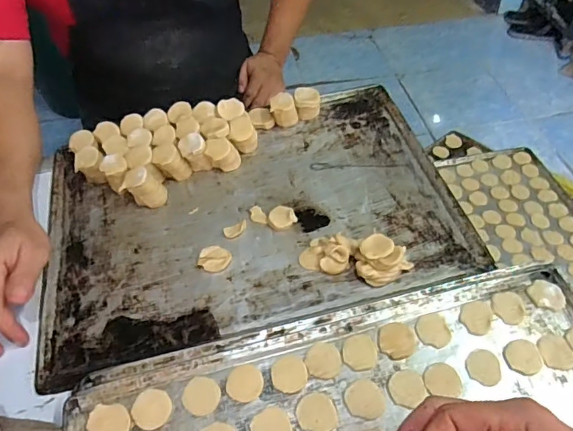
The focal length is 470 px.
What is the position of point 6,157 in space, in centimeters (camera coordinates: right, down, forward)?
(-32.1, -6.6, 53.8)

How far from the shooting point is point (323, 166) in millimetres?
585

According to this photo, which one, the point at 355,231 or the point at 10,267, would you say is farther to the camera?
the point at 355,231

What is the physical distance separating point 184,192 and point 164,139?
0.225ft

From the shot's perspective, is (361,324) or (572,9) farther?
(572,9)

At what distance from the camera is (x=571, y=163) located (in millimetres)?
1747

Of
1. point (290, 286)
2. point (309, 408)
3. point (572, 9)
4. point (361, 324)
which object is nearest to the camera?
point (309, 408)

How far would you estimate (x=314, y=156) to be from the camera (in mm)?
595

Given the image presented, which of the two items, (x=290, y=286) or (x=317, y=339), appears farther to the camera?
(x=290, y=286)

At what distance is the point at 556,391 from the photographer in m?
0.389

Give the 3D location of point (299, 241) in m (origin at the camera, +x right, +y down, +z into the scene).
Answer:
(0.014, 0.029, 0.517)

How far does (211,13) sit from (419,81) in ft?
4.903

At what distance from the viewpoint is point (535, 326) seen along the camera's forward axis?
0.420 metres

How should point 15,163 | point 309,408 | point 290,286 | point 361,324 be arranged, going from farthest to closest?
point 15,163
point 290,286
point 361,324
point 309,408

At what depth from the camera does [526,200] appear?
0.831m

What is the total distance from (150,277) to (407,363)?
0.270m

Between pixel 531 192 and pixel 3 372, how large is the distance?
83.3cm

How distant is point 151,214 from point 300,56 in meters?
1.823

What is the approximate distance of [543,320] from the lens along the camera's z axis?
423 millimetres

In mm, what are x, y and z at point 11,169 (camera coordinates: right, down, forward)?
(-311, -52, 529)

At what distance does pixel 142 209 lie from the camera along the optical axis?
555mm

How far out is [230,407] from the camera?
38.5 centimetres

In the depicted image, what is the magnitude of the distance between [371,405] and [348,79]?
73.81 inches
